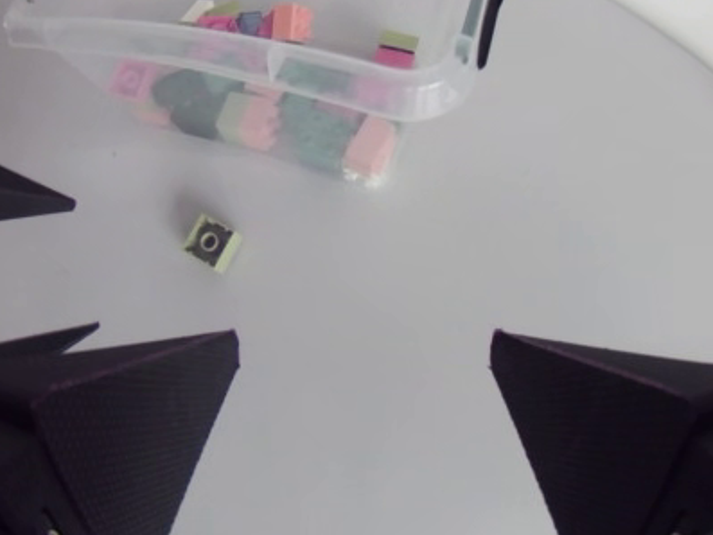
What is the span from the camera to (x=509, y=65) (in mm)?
330

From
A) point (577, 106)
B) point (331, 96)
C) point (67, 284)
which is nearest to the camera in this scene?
point (331, 96)

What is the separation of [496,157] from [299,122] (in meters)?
0.172

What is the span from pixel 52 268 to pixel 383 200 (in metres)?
0.303

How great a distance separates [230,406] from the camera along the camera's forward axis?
280mm

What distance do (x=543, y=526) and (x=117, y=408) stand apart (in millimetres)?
335

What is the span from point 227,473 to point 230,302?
13.2cm

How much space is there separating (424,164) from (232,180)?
0.153 metres

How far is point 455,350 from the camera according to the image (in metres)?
0.286

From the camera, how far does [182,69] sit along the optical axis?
0.616 ft

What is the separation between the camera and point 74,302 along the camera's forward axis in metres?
0.294

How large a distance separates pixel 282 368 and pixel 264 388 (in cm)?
2.0

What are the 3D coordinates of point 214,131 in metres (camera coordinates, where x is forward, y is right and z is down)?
(0.290, -0.111, -0.103)

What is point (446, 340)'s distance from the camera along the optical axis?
287 millimetres

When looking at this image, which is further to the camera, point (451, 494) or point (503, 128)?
point (503, 128)

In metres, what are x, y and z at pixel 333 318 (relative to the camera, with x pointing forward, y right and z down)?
(0.290, -0.017, 0.037)

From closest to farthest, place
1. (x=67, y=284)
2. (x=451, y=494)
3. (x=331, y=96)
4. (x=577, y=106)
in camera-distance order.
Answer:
(x=331, y=96), (x=451, y=494), (x=67, y=284), (x=577, y=106)

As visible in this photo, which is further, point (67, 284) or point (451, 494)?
point (67, 284)

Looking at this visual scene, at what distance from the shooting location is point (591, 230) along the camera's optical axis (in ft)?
0.985

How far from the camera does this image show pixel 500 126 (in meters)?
0.317

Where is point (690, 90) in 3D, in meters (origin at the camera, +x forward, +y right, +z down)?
(0.331, 0.400, -0.203)

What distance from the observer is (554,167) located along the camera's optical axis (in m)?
0.310

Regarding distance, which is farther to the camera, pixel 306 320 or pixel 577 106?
pixel 577 106
